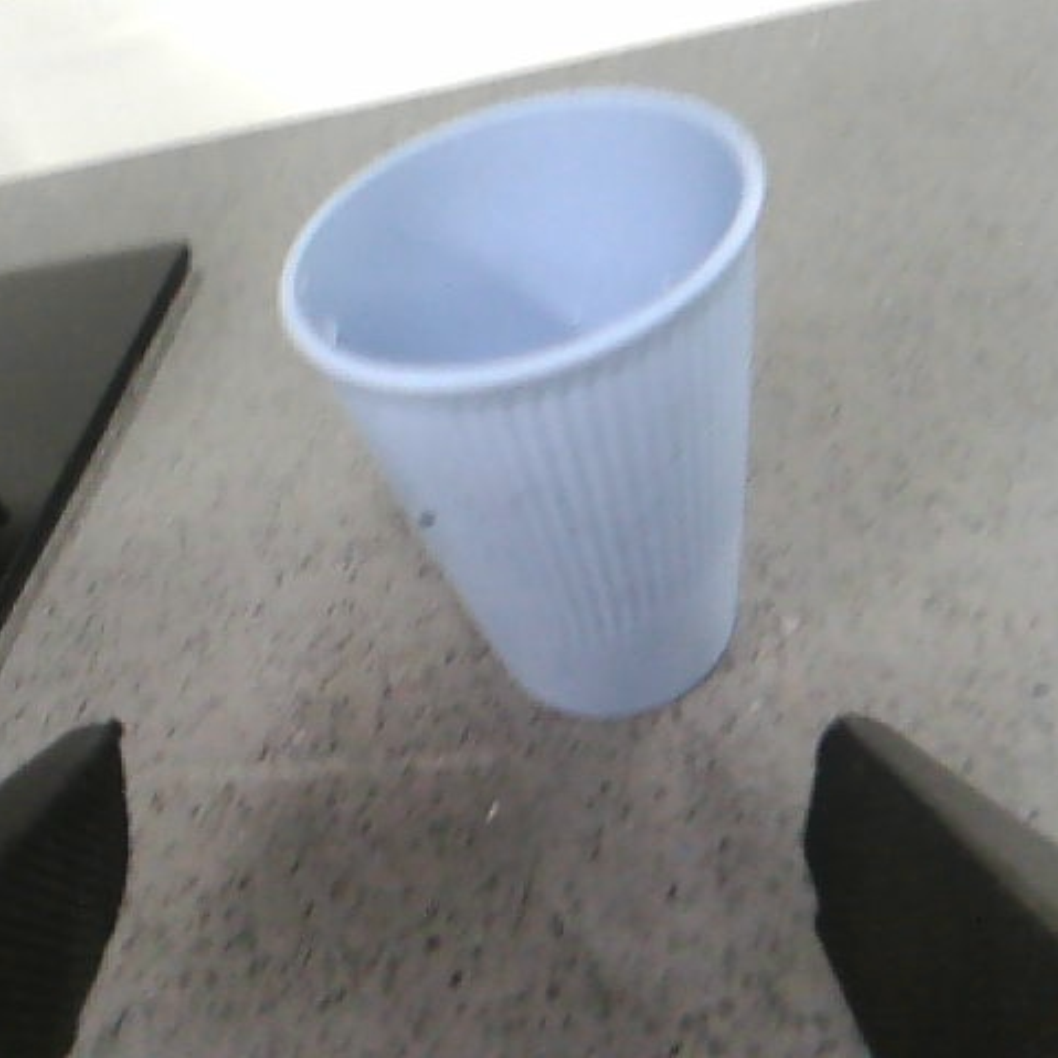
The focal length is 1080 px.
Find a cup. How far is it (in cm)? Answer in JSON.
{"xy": [542, 396], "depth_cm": 16.0}
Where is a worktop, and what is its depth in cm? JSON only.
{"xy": [961, 330], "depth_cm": 29.5}
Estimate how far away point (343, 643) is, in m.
0.274
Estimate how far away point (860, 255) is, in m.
0.329
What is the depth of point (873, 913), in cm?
9.8
